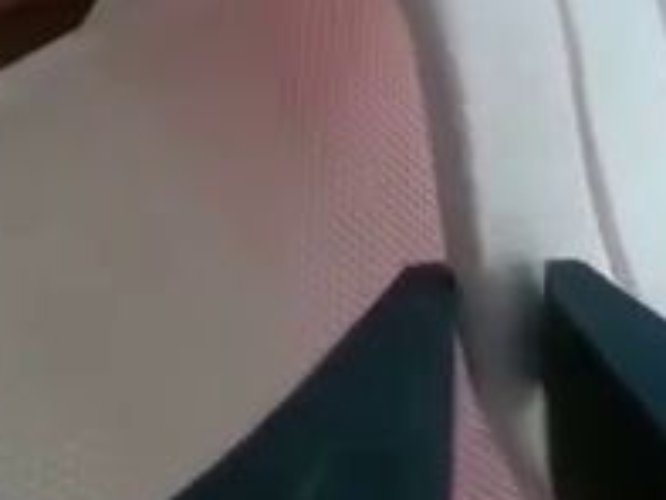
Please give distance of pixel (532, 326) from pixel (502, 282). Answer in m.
0.006 m
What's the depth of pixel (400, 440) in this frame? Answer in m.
0.071 m
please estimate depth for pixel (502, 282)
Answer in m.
0.108 m
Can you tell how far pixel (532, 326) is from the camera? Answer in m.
0.109 m
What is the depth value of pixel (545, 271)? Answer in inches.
4.1 in
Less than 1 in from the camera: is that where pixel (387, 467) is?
no
